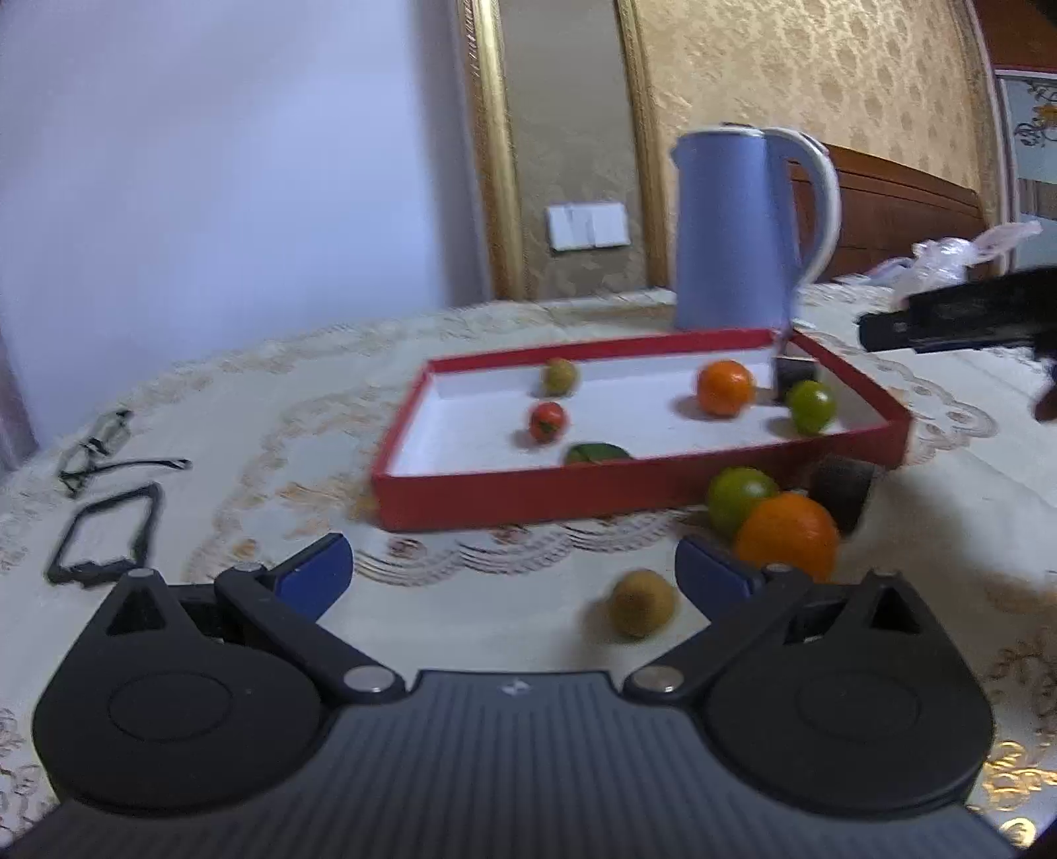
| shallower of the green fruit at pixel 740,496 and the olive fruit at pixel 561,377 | The green fruit. |
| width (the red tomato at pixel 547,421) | 26 mm. |
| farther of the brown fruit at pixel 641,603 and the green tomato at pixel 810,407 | The green tomato. |
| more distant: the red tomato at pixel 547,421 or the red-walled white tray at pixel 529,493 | The red tomato. |
